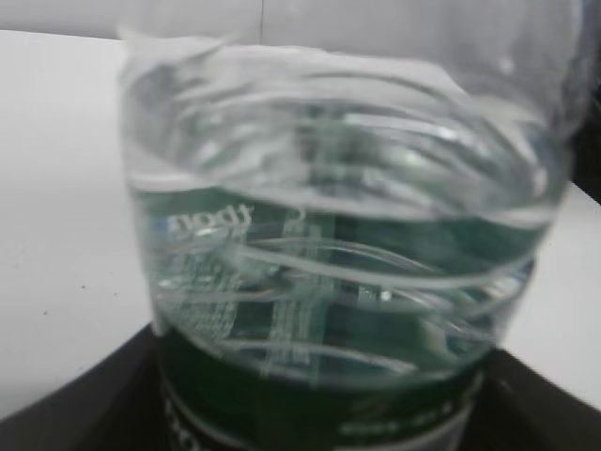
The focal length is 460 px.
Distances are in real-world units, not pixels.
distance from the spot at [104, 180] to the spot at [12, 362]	92 mm
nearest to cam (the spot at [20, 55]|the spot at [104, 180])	the spot at [104, 180]
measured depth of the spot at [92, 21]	348 mm
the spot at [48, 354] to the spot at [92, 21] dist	303 mm
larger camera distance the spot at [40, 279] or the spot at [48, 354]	the spot at [40, 279]
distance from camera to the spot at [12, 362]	119 mm
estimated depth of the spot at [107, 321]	136 mm
